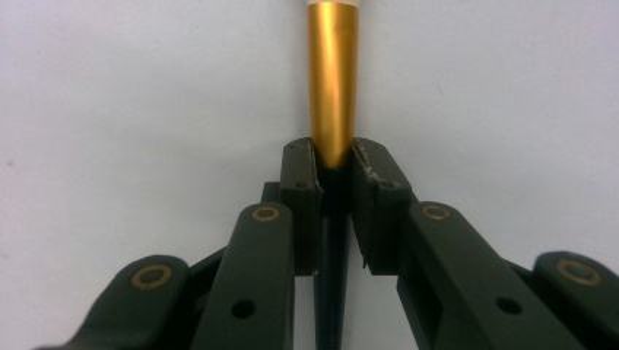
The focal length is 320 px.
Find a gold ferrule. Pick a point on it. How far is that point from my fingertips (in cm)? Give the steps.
Where the fingertips would meet: at (334, 193), depth ≈ 11.2 cm
Gold ferrule: at (332, 15), depth ≈ 7.7 cm
Forward = object depth − fingertip depth = 7.7 − 11.2 = -3.5 cm
Right of the fingertips ≈ -0.3 cm
Down from the fingertips ≈ -4.5 cm
Distance = √(forward² + right² + down²) = √((-3.5)² + (-0.3)² + (-4.5)²) = 5.7 cm
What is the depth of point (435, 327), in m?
0.063
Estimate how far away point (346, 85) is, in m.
0.082
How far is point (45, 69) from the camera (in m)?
0.103
